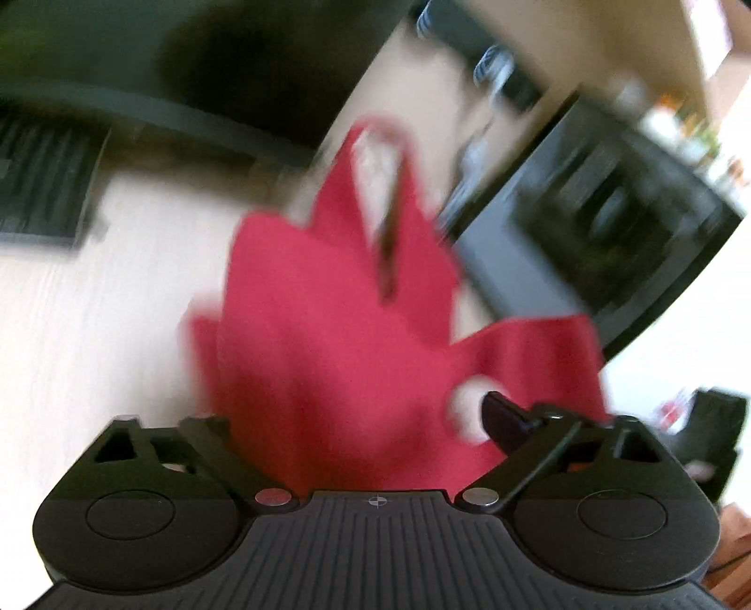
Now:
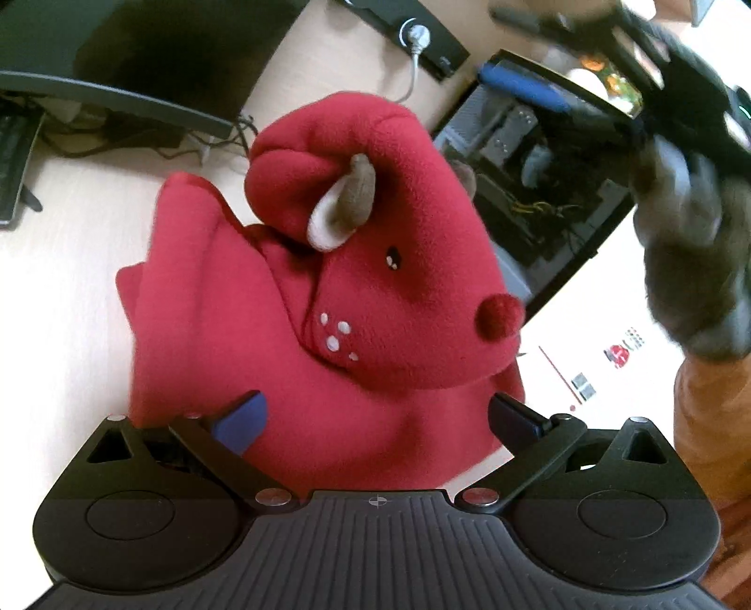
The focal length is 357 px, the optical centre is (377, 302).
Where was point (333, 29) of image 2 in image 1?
[410, 62]
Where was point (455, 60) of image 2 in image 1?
[534, 94]
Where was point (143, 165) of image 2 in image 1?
[217, 189]
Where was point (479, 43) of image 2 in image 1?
[561, 75]
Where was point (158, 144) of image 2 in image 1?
[229, 163]
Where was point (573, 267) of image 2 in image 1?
[639, 322]
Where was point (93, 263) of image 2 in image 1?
[159, 291]
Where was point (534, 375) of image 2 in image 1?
hidden
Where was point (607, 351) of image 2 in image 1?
[664, 406]
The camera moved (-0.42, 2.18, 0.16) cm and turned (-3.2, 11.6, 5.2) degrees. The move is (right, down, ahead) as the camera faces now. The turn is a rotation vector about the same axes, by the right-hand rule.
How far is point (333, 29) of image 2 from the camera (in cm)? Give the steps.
In image 1: (410, 62)
Lens distortion: too large to triangulate
Depth by eye ≈ 38.6 cm
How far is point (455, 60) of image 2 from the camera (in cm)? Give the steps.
In image 1: (534, 94)
Lens distortion: too large to triangulate
Depth by eye ≈ 50.4 cm
